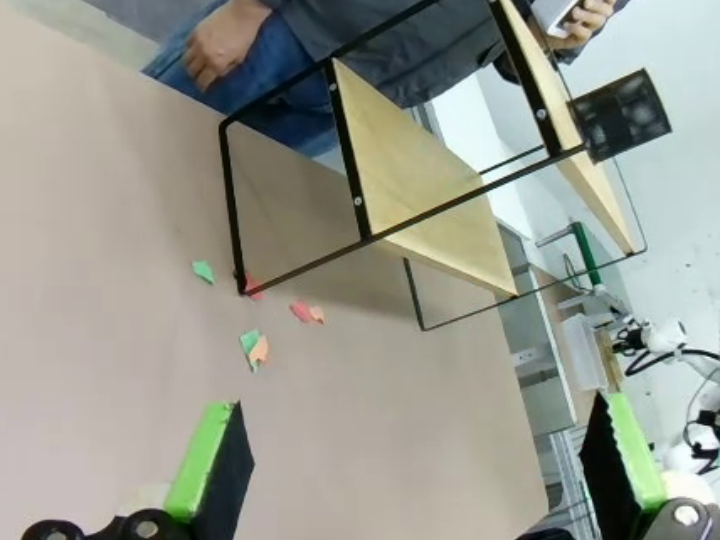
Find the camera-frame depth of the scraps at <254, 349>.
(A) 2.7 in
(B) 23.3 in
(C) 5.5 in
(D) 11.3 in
B

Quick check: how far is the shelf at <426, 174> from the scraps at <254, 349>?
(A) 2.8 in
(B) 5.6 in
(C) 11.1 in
C

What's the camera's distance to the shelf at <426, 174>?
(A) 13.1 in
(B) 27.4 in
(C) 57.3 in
B

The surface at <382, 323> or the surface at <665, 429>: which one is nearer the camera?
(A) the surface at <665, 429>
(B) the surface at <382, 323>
B

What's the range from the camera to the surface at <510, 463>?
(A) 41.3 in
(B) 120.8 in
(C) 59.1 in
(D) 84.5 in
A

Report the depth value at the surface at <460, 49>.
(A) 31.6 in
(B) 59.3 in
A

